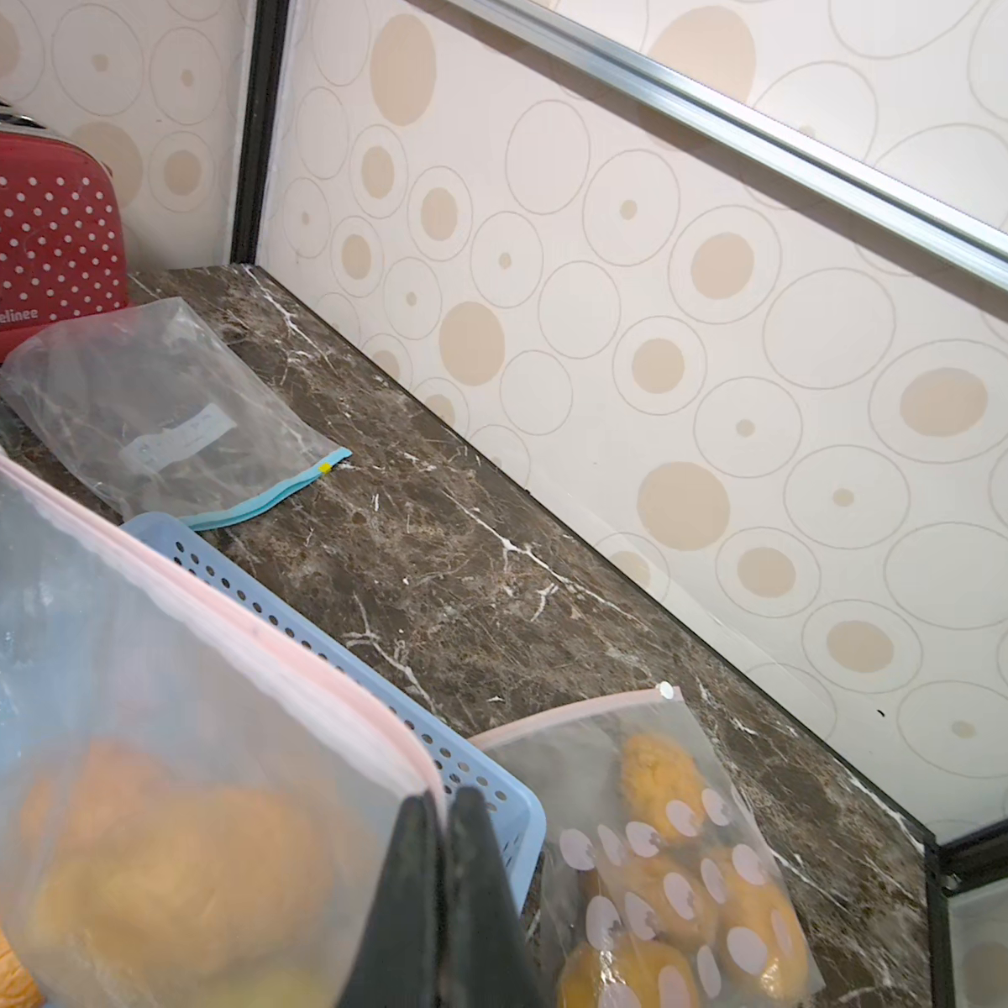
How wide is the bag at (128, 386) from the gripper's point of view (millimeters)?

roughly 267 mm

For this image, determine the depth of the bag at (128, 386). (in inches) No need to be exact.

roughly 23 in

